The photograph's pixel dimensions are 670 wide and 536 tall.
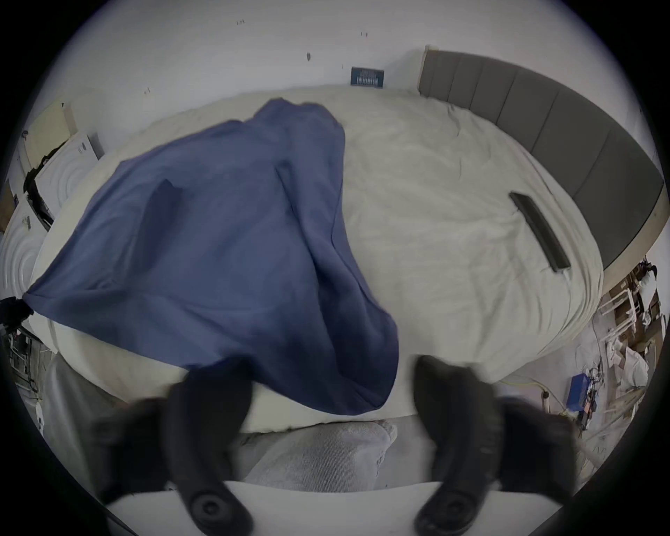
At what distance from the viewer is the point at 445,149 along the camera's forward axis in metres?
0.28

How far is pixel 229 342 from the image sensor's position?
152 millimetres

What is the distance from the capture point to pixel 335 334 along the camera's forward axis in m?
0.17

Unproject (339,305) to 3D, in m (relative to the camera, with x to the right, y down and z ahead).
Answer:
(0.004, 0.034, 0.177)

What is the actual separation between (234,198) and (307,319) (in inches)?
7.75

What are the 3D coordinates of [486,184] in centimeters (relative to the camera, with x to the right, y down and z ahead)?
(24.1, -13.4, 23.7)

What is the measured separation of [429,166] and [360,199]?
14.3cm

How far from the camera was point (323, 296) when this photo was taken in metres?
0.19

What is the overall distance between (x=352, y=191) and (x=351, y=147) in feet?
0.36

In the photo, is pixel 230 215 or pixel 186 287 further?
pixel 230 215

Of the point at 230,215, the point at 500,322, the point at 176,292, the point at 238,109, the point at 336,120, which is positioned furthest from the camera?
the point at 238,109

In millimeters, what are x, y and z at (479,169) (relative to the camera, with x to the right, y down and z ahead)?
(252, -173, 256)

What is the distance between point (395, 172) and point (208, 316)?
26.6 centimetres

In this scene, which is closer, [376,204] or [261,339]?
[261,339]

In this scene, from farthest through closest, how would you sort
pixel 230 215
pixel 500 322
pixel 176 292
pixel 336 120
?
pixel 336 120 → pixel 230 215 → pixel 176 292 → pixel 500 322

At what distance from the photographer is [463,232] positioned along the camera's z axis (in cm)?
17.9

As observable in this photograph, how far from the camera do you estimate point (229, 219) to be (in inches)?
8.64

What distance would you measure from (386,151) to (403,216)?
0.454 ft

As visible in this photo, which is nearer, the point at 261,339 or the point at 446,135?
the point at 261,339

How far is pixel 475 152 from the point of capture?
284 millimetres

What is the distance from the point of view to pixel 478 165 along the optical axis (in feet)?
0.86

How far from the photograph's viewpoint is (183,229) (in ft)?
0.68

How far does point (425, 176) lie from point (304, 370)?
0.871ft
